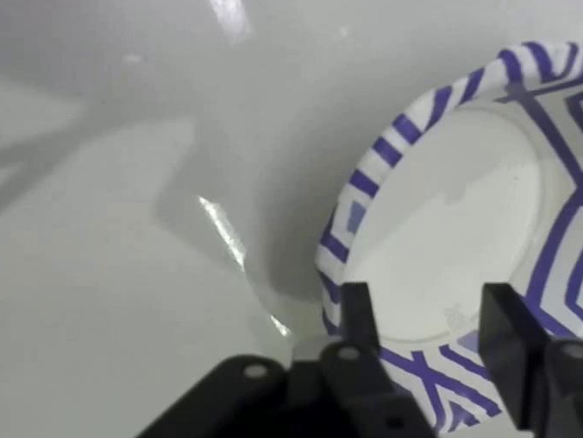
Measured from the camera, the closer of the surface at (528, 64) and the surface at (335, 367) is the surface at (335, 367).
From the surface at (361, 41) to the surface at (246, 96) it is 4.4 cm.
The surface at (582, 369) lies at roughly 11.6 cm from the camera.
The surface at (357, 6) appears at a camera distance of 20.7 cm.
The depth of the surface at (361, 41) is 21.3 cm.
